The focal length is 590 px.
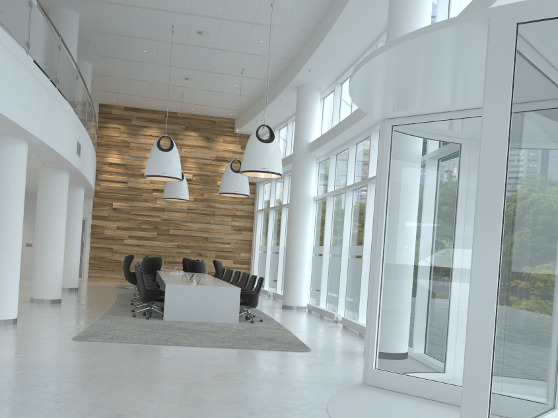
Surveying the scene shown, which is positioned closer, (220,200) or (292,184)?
(292,184)

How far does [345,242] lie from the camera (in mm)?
13833

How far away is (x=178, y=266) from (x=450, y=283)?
17.4 m

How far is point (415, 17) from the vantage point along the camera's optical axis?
907cm

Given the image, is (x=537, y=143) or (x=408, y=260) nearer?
(x=537, y=143)

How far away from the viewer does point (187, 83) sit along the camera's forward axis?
1897 centimetres

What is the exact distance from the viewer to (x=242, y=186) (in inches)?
655

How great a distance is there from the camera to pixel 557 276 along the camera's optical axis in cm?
359

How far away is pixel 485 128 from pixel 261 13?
10145mm

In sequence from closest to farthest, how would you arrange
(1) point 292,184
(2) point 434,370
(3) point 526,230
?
(3) point 526,230, (2) point 434,370, (1) point 292,184

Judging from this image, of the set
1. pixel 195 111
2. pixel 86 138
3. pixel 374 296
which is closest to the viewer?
pixel 374 296

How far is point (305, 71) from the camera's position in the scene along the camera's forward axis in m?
15.2

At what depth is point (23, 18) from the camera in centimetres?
889

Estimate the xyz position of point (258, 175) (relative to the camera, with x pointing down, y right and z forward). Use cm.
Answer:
(-69, -43, 1232)

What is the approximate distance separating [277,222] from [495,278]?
686 inches

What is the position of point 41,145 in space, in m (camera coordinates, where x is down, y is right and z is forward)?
(-1.11, -4.15, 10.42)

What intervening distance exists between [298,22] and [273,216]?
9.20 metres

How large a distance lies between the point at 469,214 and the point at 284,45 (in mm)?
9943

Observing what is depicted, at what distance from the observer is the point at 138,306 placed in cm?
1256

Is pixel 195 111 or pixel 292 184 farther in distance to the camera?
pixel 195 111

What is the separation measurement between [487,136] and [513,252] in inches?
31.1

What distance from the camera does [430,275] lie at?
6376mm

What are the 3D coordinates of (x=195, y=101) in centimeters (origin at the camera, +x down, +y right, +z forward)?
(-378, -295, 2120)
